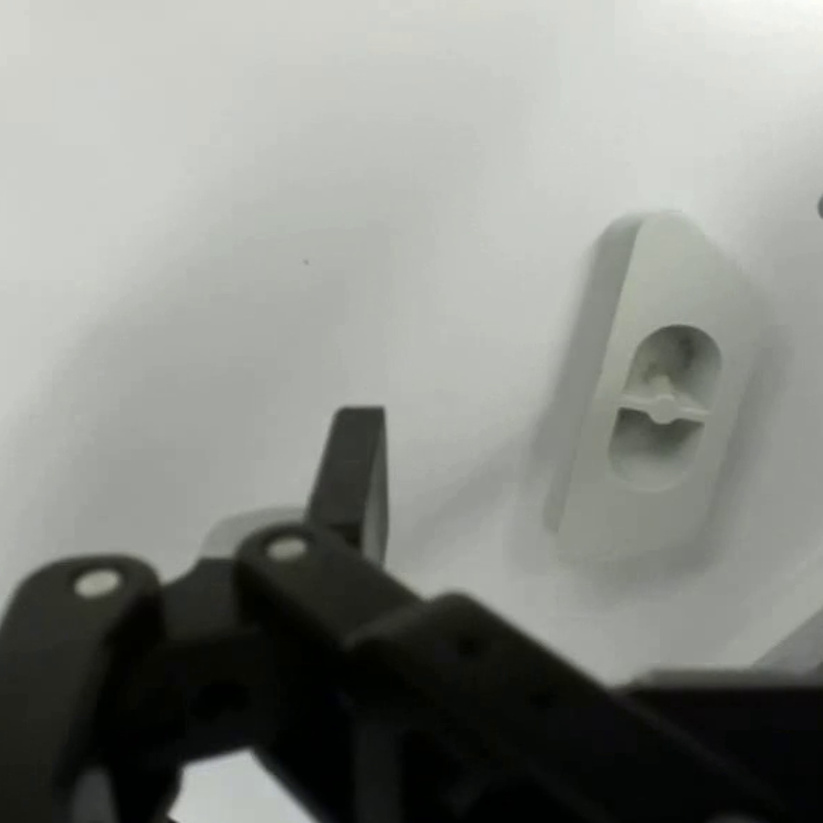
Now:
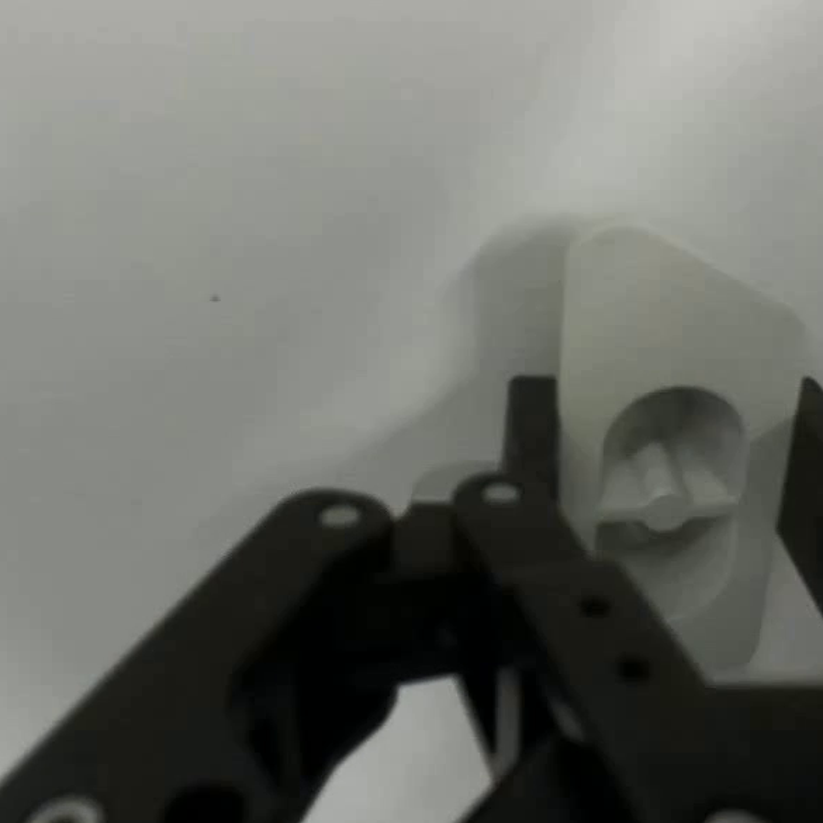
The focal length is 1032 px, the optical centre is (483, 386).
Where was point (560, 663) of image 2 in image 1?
on the gripper
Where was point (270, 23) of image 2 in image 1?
[353, 91]
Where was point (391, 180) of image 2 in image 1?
[421, 185]
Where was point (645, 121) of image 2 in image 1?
[573, 151]
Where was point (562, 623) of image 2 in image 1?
on the gripper
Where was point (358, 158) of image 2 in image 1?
[401, 171]
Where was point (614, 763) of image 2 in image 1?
on the gripper
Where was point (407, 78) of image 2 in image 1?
[431, 123]
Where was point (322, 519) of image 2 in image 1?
on the gripper
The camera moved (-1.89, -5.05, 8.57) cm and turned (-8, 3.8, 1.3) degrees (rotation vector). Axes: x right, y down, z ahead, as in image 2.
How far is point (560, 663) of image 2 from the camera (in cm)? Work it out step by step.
Same point in image 1: it moves with the camera, so can't triangulate
Depth ≈ 8.8 cm
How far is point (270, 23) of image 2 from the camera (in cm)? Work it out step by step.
Same point in image 1: (353, 91)
Lens distortion: small
With the camera's turn undone = (353, 91) rotated by (8, -3.8, -1.3) degrees = (265, -73)
Shift in y = -73 − 23 = -96 px
Pixels from centre = -73 − 386 = -459 px
Depth = (focal length × move down − pixels from centre × move ahead) / shift = (1032 × (-5.05) − (-459) × 8.57) / (-96) = (-5211.6 − (-3933.63)) / (-96) = -1277.97 / (-96) = 13.3 cm
